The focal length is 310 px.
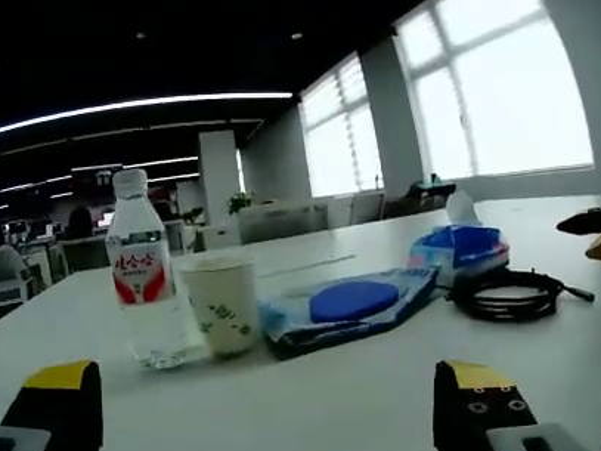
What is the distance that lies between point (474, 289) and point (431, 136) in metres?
3.007

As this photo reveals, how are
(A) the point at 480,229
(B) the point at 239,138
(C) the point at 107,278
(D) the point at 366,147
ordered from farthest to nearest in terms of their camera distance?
1. (B) the point at 239,138
2. (D) the point at 366,147
3. (C) the point at 107,278
4. (A) the point at 480,229

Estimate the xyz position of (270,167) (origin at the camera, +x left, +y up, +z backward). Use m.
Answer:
(0.546, 1.070, -5.750)

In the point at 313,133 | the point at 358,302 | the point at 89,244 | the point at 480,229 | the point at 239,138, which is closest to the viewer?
the point at 358,302

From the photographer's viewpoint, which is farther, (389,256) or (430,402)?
(389,256)

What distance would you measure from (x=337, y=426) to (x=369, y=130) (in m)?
3.893

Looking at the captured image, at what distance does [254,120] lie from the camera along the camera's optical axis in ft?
18.446

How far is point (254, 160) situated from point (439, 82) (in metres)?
3.977

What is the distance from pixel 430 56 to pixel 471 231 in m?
3.087

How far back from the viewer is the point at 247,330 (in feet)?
0.889

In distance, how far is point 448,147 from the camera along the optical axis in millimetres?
2764

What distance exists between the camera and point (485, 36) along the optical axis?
204.9cm

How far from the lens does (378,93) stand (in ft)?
11.244

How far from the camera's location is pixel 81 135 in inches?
170.42

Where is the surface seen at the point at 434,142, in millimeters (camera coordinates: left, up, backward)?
(-1377, 826, -2899)

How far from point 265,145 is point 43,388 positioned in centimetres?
599.4

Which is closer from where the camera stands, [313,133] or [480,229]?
[480,229]

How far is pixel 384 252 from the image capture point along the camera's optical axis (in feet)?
2.226

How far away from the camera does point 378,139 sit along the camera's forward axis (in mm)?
3568

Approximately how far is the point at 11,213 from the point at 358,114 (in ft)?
19.663

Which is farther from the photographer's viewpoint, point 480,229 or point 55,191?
point 55,191

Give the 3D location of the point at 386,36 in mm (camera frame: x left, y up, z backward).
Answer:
(-1050, 2204, -3103)

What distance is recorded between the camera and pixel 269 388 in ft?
0.695
